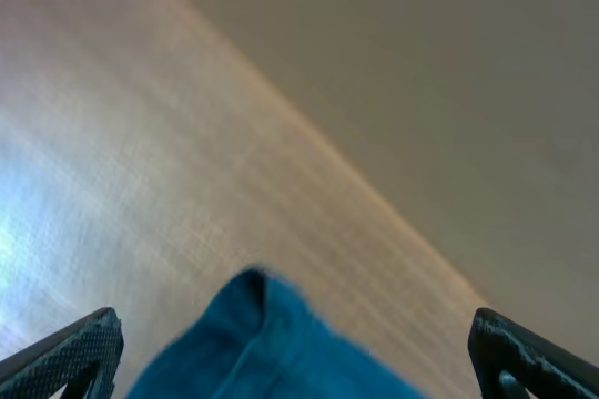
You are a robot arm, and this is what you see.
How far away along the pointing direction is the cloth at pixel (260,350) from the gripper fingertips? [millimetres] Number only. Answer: 80
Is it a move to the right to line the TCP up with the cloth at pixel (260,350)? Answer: No
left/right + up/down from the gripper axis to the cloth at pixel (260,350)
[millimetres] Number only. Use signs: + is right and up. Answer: (-22, -100)
